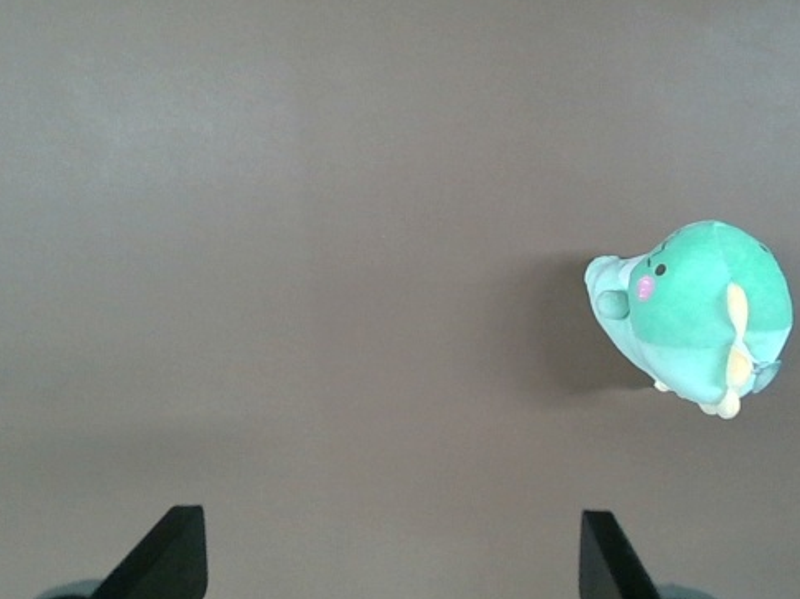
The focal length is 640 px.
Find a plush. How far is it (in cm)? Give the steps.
Position in the image: (698, 307)
Opposite edges: (651, 252), (769, 382)
Span in the image = √((769 - 651)² + (382 - 252)²) = 176 px
True span ≈ 11.2 cm
Distance = focal length × true span / span in the image = 640 × 11.2 / 176 = 40.7 cm
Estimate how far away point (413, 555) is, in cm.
62.7
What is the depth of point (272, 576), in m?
0.64
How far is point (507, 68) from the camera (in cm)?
55.5
